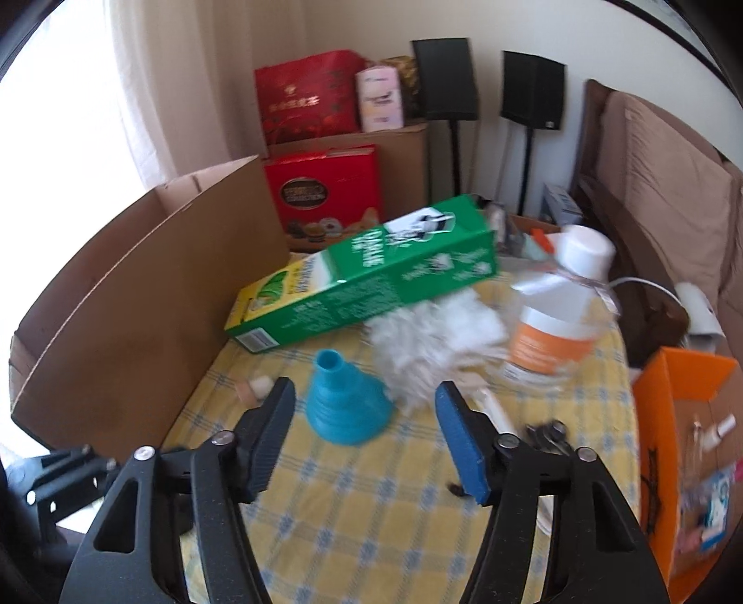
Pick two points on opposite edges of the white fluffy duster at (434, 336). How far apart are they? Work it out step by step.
Real size ~ 6.1 cm
Edge pixels: (420, 302), (454, 380)
Size in the image = sqrt((454 - 420)**2 + (380 - 302)**2) = 85 px
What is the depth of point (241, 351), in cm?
26.8
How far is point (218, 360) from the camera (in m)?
0.261
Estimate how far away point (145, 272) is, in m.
0.170
